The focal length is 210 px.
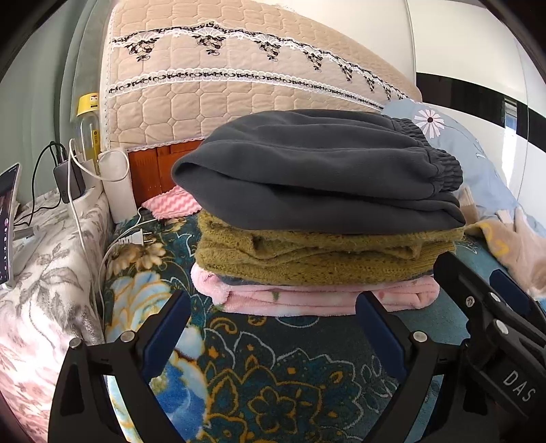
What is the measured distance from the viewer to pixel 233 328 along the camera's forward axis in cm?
19.3

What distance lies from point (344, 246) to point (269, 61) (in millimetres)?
520

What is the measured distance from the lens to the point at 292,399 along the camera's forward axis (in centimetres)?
13.1

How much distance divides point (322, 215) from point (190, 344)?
0.166 meters

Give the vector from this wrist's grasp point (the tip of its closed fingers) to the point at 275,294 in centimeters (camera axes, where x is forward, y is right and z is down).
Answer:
(7.6, 0.4, 2.7)

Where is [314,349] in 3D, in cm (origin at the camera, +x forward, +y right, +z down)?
(17.6, 4.0, 11.0)

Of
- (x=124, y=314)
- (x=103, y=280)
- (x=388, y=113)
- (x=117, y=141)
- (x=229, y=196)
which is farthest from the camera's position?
(x=388, y=113)

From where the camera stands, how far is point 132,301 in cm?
20.0

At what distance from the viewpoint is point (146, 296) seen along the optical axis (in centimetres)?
20.9

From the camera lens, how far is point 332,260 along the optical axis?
181mm

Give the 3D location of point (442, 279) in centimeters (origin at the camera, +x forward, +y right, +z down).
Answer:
(9.3, 10.1, 2.7)

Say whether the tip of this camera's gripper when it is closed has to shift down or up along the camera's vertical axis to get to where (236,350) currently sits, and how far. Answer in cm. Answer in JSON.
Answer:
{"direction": "down", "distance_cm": 7.3}

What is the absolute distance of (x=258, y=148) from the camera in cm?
12.2

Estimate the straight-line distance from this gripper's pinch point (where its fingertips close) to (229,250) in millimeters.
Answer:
52

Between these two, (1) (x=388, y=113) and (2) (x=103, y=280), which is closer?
(2) (x=103, y=280)

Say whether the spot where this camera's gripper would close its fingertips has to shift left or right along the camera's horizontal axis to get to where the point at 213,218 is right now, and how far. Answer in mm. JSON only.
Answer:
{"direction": "left", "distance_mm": 45}

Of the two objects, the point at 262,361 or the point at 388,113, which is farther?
the point at 388,113

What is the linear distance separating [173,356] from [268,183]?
6.80 inches

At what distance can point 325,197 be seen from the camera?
0.138 m

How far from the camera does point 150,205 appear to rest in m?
0.382

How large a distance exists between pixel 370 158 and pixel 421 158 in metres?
0.050

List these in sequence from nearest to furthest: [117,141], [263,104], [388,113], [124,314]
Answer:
[124,314]
[117,141]
[263,104]
[388,113]

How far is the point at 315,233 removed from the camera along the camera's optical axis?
15.4 cm

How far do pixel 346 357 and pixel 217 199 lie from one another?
17.8cm

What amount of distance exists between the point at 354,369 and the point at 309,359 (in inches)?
1.75

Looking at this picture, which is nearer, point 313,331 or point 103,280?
point 313,331

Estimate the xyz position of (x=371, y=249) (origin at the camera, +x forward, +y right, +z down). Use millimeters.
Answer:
(178, 91, 15)
